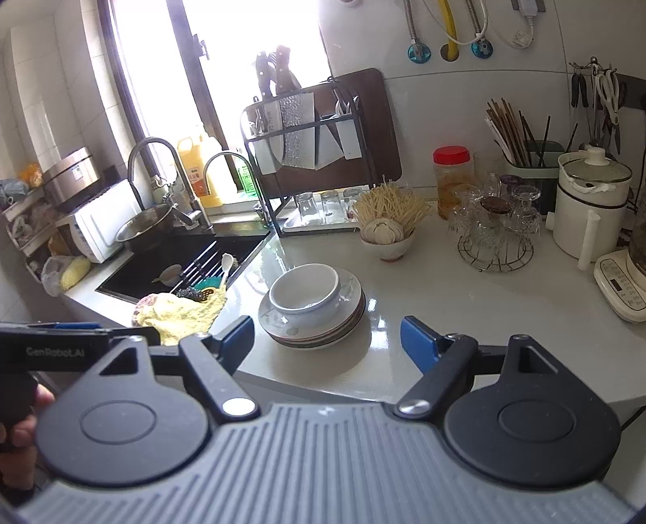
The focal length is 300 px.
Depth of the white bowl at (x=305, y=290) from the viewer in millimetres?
533 millimeters.
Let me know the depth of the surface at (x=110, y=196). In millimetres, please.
1062 millimeters.
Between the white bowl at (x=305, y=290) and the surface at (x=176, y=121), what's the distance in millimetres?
1059 millimeters.
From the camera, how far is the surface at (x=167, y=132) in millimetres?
1159 millimeters.
